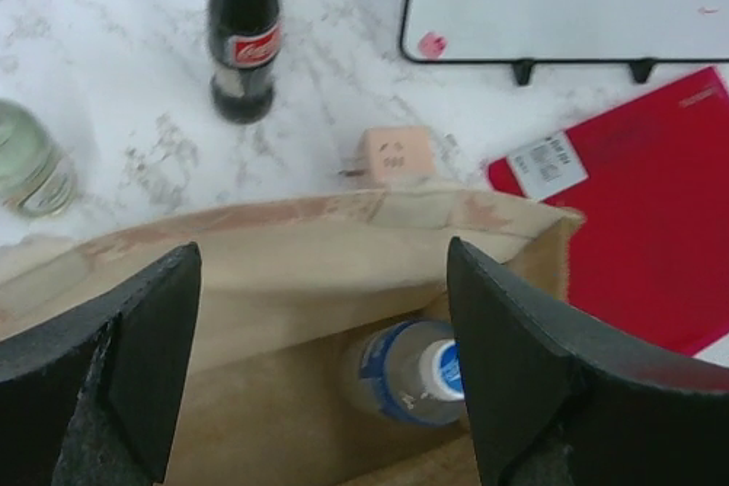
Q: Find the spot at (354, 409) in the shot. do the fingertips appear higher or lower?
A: higher
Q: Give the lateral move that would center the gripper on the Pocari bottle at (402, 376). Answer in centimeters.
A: right 4.4
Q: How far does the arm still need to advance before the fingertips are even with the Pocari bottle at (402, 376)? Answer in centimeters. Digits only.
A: 4.3
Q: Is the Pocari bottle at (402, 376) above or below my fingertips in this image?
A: below
